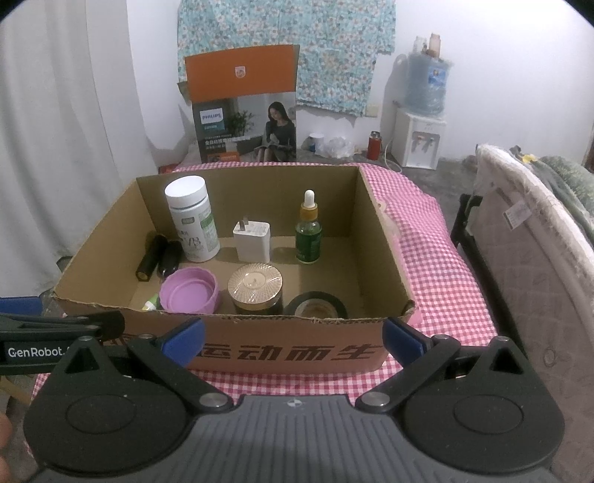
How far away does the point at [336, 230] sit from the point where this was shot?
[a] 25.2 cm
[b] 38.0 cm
b
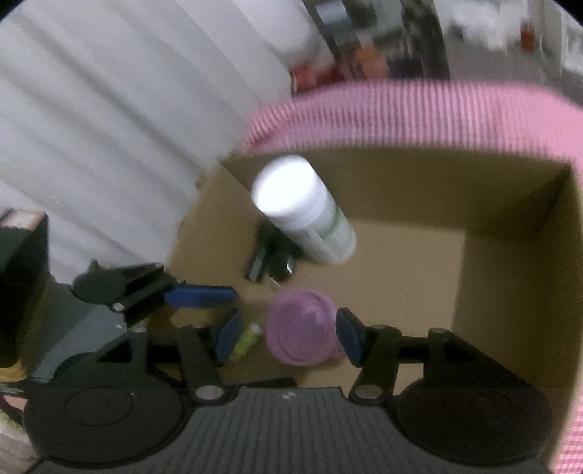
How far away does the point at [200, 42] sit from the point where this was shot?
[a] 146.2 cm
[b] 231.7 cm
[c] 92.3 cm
c
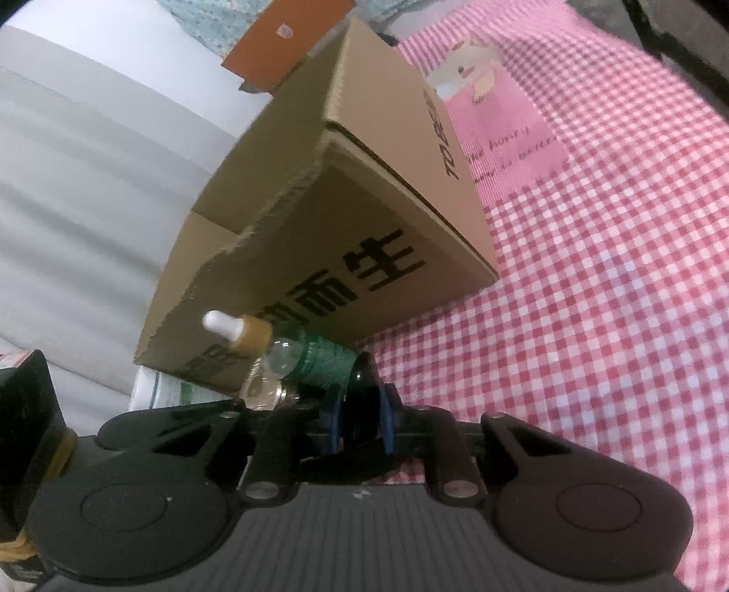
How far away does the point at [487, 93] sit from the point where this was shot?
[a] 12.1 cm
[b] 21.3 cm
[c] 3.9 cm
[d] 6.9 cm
b
